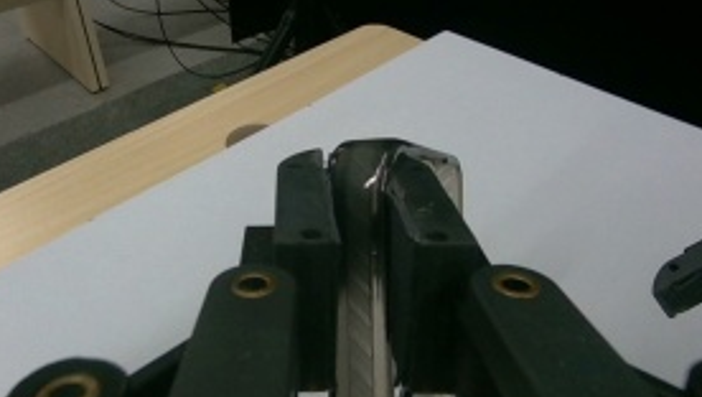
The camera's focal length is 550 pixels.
Question: Which is closer: the surface at (240, 362), the surface at (576, 97)?
(A) the surface at (240, 362)
(B) the surface at (576, 97)
Answer: (A)

Question: please estimate depth for the surface at (16, 47)
(A) 74 inches
(B) 107 inches
(C) 51 inches
(D) 35 inches
Answer: (A)

Question: Depth reading at the surface at (398, 337)?
(A) 7 inches
(B) 3 inches
(C) 2 inches
Answer: (B)

Question: Would you say the surface at (105, 159) lies more than 40 inches from where the camera is?
(A) No
(B) Yes
Answer: (A)

Question: What depth would a depth sensor at the camera report for the surface at (408, 57)?
(A) 21 inches
(B) 13 inches
Answer: (A)

Question: depth of the surface at (474, 179)
(A) 26 inches
(B) 16 inches
Answer: (B)

Question: Give the 3D distance separating the surface at (398, 337) and the surface at (105, 159).
(A) 16 inches
(B) 30 inches
Answer: (A)

Question: If I drew a straight line from the surface at (408, 57) to the surface at (240, 362), how long would it be?
(A) 20 inches
(B) 12 inches
Answer: (A)

